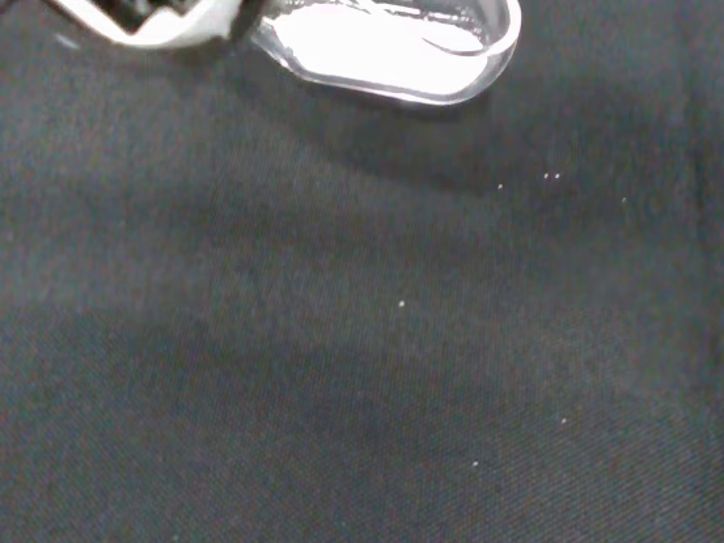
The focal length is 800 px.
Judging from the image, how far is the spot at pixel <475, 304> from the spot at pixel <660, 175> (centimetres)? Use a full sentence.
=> The real-world distance between the spot at pixel <475, 304> and the spot at pixel <660, 175> is approximately 5.2 centimetres.
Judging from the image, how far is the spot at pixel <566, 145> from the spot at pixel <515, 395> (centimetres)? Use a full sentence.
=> The real-world distance between the spot at pixel <566, 145> and the spot at pixel <515, 395> is approximately 6.2 centimetres.
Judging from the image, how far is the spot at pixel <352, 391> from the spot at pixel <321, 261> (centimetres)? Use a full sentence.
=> The real-world distance between the spot at pixel <352, 391> and the spot at pixel <321, 261> is approximately 3.0 centimetres.
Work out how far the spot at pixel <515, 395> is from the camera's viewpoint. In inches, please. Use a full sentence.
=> From where the picture was taken, the spot at pixel <515, 395> is about 5.7 inches away.
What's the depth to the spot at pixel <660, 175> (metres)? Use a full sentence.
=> In this image, the depth of the spot at pixel <660, 175> is roughly 0.171 metres.
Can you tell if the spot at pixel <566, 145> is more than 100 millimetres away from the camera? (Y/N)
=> Y
